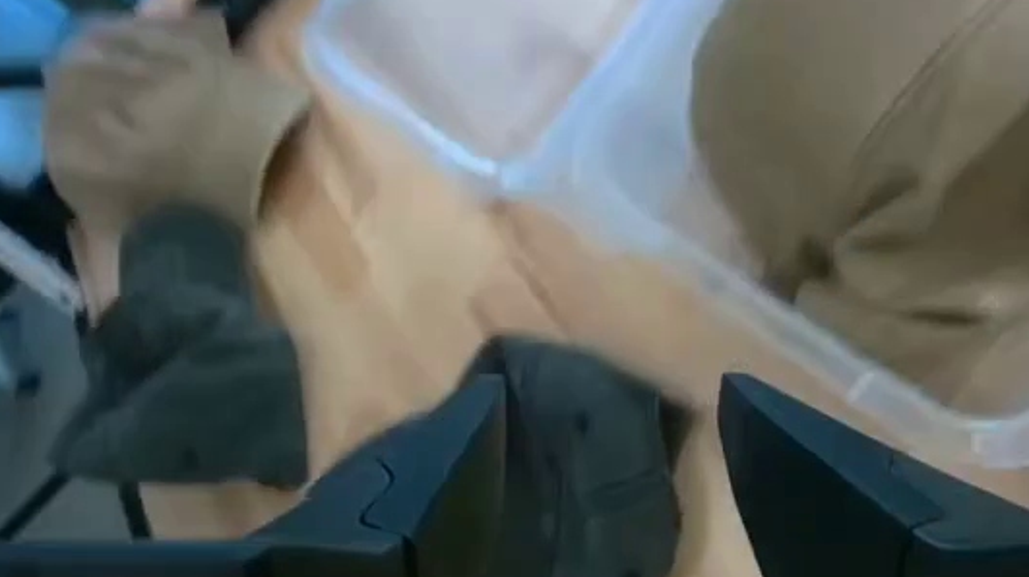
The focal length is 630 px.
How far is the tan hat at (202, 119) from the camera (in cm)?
55.8
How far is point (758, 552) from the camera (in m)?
0.091
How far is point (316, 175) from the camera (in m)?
0.533
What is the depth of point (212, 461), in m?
0.418
